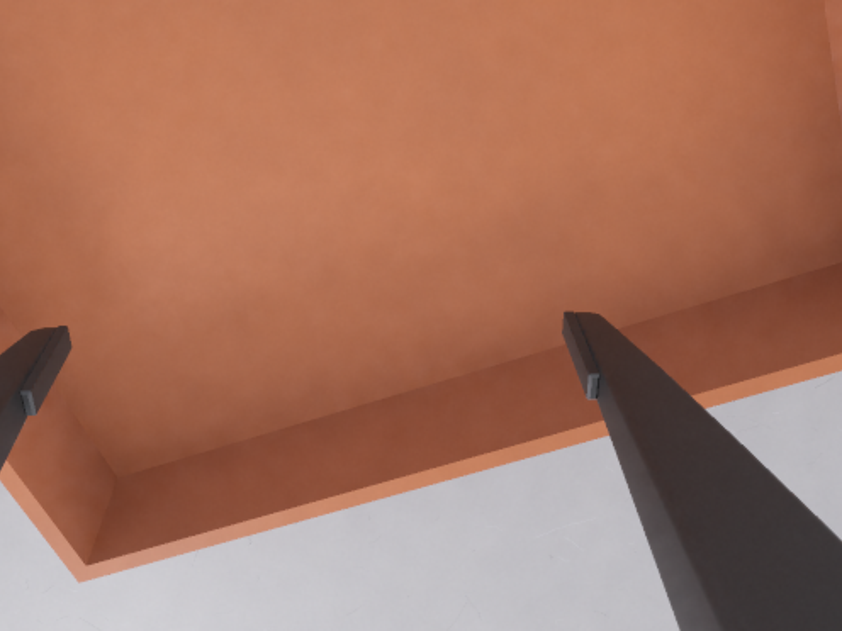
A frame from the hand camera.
### Is the tray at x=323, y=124 at a distance of less than 190 mm from the tips of the gripper fingers?
A: Yes
B: No
A

### What planar nudge makes the fingers point straight at the surface at x=810, y=107?
A: 132 mm to the right, then 1 mm up
B: 132 mm to the left, then 1 mm up
A

### How far does the hand need to go straight ahead to be even with the surface at x=340, y=453?
A: 98 mm
B: 59 mm
A

### Q: lateral offset of the surface at x=786, y=122 from the end effector's fingertips.
A: 127 mm to the right
B: 127 mm to the left
A

